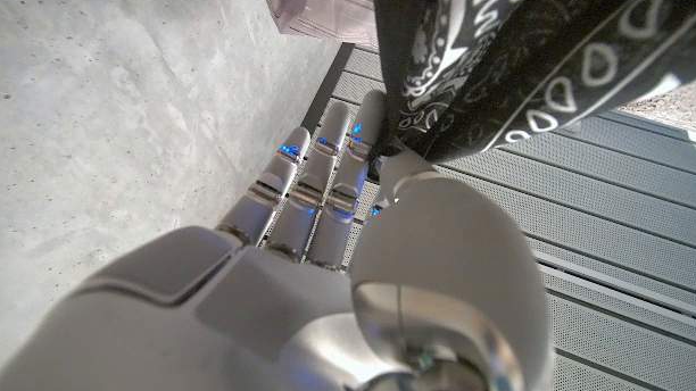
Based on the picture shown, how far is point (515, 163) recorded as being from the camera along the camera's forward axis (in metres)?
1.25

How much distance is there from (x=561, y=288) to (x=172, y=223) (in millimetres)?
1410

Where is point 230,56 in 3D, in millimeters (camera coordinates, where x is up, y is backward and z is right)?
(347, -700, -318)

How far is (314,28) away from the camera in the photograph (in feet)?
1.85

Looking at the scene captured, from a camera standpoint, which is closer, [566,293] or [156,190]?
[156,190]

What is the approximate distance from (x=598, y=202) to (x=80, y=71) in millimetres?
1784

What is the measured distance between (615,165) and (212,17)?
1798 millimetres

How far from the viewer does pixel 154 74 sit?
20.24 inches

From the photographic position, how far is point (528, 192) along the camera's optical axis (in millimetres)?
1188

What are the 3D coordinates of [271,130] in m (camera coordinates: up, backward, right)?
(0.241, -1.030, -0.309)

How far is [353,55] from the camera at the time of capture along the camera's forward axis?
154.8 centimetres

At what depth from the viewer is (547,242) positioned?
109.5 cm

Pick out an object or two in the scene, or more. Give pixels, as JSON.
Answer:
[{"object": "bandana", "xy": [494, 71]}]

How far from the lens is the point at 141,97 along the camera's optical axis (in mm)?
501

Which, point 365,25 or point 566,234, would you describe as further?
point 566,234

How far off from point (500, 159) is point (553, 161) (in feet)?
0.87

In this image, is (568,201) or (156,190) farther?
(568,201)

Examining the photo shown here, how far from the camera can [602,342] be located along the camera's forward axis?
943mm
